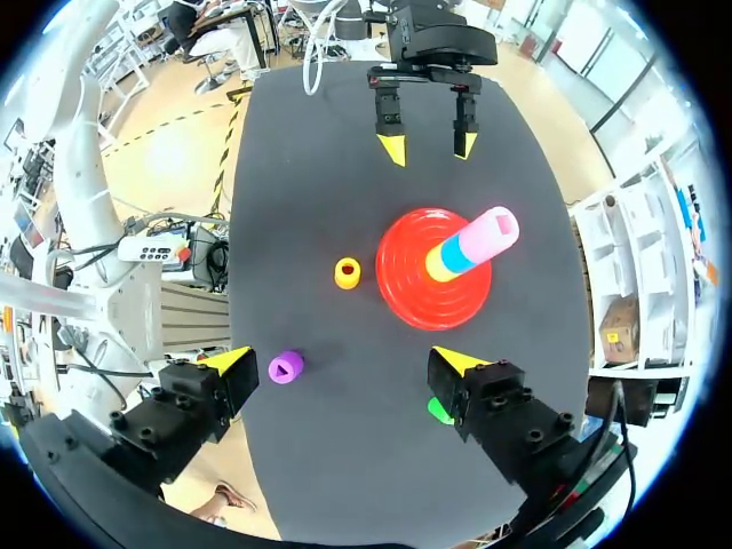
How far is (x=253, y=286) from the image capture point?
322mm

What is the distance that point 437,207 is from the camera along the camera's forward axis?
34.7cm

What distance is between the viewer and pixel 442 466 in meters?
0.258

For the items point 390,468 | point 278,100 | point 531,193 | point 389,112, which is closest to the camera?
point 389,112

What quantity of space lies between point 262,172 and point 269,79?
0.983ft

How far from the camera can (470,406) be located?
0.065 meters

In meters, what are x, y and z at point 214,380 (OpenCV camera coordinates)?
(-0.047, 0.039, 0.067)

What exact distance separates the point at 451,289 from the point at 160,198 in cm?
179.7

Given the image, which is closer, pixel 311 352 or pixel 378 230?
pixel 311 352

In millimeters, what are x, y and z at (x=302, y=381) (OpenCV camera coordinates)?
(-65, 153, 294)

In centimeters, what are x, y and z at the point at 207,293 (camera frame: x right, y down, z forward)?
(-42.7, 7.8, 62.5)

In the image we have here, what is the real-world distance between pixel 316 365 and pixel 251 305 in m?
0.122

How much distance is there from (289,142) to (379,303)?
0.309 meters

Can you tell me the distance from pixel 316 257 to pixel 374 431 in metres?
0.259

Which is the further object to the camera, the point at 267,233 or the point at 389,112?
the point at 267,233

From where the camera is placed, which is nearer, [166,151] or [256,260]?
[256,260]

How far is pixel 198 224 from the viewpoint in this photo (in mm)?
847

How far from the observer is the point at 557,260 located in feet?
1.074

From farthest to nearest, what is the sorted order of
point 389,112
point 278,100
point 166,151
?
point 166,151
point 278,100
point 389,112

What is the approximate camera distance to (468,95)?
203mm

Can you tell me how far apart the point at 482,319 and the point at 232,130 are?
1.756m

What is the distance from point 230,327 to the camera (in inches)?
12.17

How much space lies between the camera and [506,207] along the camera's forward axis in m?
0.349
